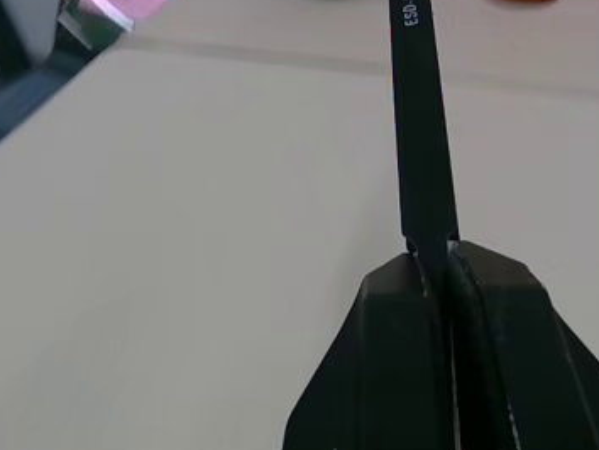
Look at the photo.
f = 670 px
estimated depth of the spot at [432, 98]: 4.5 inches
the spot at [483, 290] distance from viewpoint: 2.9 inches
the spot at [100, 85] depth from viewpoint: 14.2 inches
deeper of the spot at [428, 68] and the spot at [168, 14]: the spot at [168, 14]
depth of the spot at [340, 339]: 2.9 inches
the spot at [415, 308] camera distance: 2.9 inches
